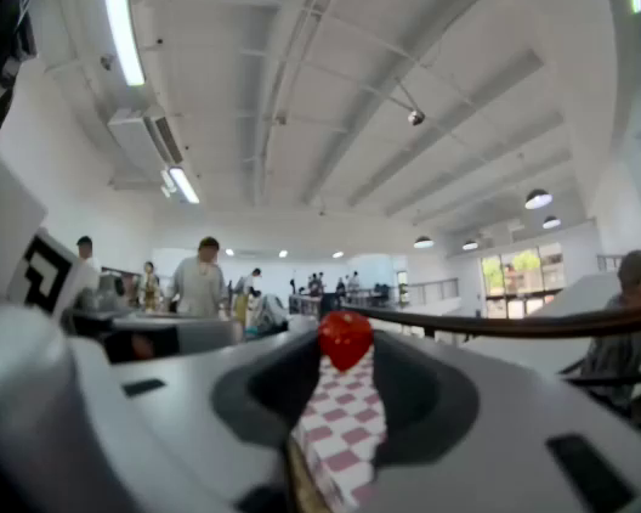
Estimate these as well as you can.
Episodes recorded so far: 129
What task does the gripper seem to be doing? Handling a shiny red object
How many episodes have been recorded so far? 129 episodes
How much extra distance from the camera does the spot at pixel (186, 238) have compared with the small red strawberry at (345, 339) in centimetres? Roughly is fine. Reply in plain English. Around 427 centimeters, I think.
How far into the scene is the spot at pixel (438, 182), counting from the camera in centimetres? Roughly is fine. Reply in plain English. 396 centimeters from the camera.
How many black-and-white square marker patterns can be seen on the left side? One
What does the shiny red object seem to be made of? Glossy plastic
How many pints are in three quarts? Six pints
